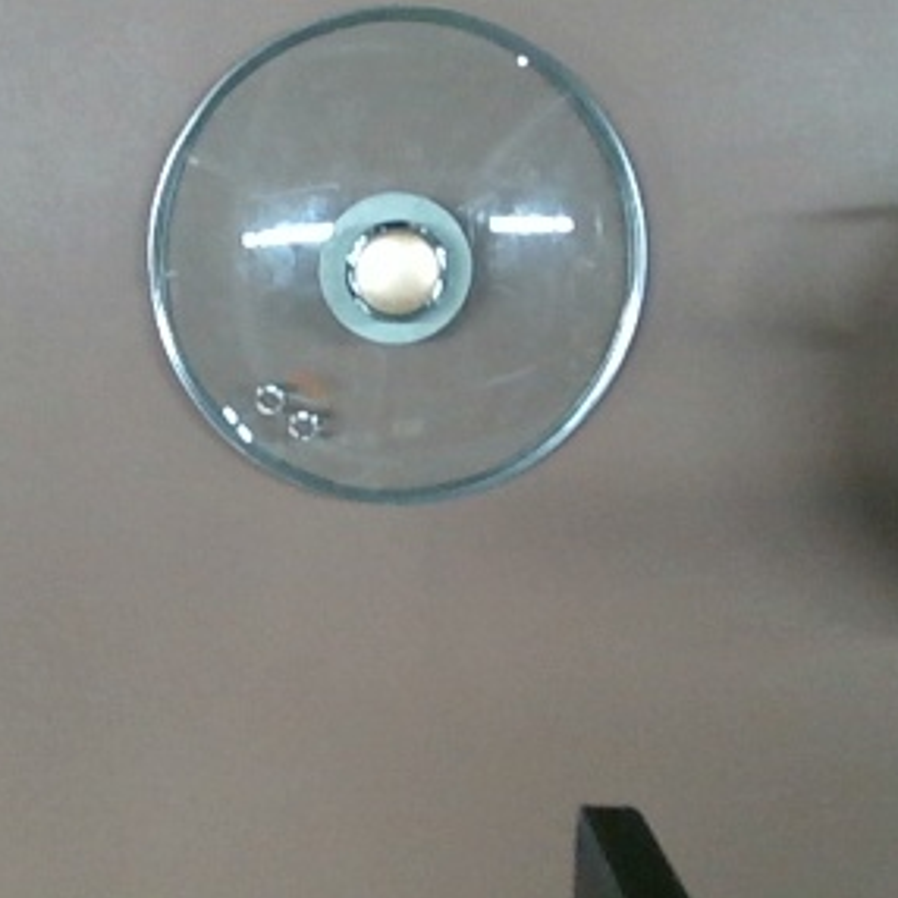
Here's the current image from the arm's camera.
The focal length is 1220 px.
In the real world, how wide is the lid located at <503, 337>? (in cm)
It may not be in the frame, in which case answer "none".
24.3

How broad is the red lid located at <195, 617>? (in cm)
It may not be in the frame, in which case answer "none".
none

